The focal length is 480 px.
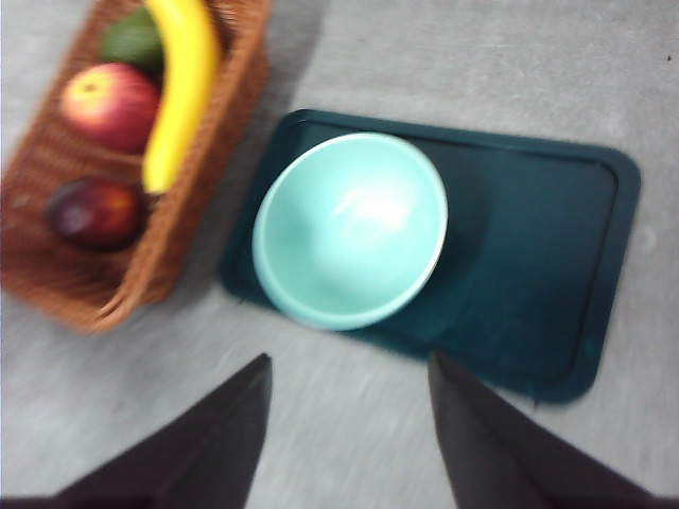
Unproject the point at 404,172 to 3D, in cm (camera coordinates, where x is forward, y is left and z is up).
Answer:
(30.9, -3.7, 5.2)

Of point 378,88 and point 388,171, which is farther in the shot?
point 378,88

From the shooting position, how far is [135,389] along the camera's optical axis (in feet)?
1.21

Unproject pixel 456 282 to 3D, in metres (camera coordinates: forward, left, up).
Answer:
(0.312, -0.071, -0.019)

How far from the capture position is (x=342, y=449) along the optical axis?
305 mm

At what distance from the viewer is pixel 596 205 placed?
0.975ft

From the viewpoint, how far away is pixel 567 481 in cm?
6.8

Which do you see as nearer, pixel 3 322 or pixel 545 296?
pixel 545 296

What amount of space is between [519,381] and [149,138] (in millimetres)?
342

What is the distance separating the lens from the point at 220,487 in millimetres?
88

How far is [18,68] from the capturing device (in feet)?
1.81

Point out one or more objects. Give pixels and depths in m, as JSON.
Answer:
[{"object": "plum", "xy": [96, 212], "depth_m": 0.356}, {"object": "bowl", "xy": [351, 228], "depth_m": 0.343}, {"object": "basket", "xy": [159, 261], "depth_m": 0.334}]

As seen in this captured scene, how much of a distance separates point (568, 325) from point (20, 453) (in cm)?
42.3

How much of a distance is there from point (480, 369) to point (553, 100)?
0.19 m

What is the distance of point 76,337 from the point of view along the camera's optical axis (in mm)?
402

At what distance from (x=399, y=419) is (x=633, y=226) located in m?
0.18

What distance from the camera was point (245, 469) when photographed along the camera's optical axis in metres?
0.10

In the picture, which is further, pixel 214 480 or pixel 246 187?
pixel 246 187
